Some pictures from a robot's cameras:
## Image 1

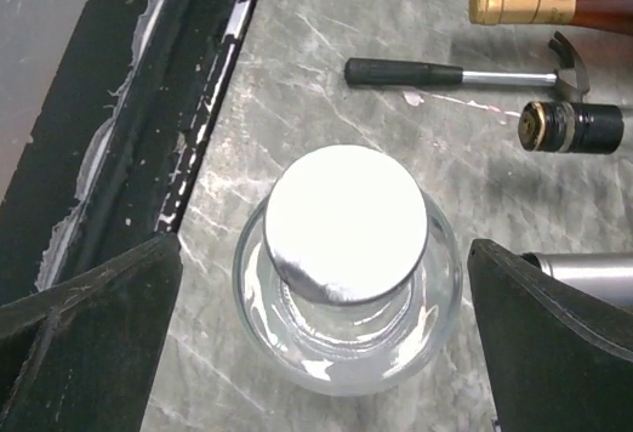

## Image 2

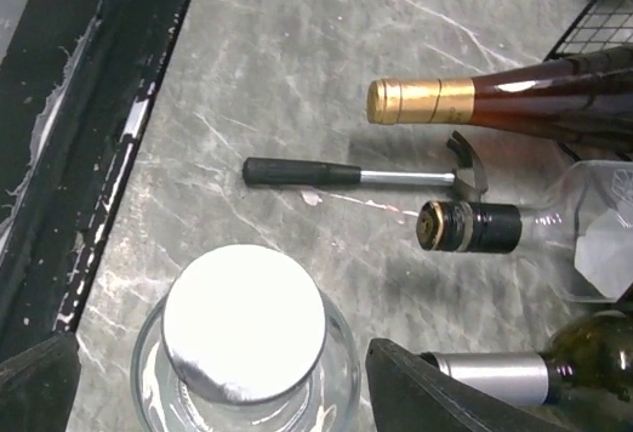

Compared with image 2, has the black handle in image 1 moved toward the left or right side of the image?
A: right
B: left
A: right
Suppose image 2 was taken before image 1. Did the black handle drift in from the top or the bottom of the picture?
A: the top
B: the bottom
B: the bottom
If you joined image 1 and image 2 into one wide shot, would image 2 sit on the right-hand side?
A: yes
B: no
A: yes
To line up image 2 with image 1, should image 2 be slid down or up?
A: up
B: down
A: up
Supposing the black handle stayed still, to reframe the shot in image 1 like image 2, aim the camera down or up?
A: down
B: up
B: up
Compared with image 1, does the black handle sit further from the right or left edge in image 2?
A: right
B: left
A: right
